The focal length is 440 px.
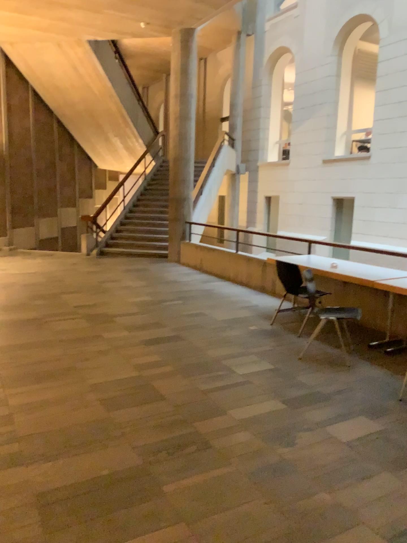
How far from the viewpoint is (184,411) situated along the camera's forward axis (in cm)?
319

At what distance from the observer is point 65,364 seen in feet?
12.9

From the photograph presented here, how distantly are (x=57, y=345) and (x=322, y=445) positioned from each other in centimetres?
273

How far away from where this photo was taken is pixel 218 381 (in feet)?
12.2

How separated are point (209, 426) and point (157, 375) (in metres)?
0.93

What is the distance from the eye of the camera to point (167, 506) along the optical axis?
2217 mm

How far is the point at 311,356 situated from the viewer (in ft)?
14.2

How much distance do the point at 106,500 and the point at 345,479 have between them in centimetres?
130

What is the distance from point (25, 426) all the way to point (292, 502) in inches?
69.0

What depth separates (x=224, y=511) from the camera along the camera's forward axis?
2.20 meters

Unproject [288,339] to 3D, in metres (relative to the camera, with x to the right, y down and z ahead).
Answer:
(0.91, 0.75, 4.82)

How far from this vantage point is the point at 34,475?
7.98 feet

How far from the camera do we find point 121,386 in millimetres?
3564

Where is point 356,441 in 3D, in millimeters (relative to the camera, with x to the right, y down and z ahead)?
(974, 1098, 2854)

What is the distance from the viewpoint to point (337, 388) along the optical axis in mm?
3645

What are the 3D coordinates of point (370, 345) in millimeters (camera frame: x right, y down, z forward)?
(1745, 794, 4660)
